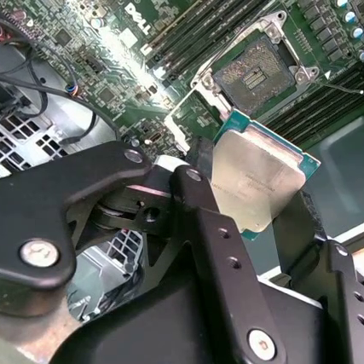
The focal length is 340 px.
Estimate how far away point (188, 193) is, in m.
0.099
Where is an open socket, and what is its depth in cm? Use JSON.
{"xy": [253, 76], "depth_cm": 30.7}
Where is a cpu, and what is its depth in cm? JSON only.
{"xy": [256, 182], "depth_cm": 15.0}
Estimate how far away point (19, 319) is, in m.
0.062
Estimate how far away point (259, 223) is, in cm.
16.0
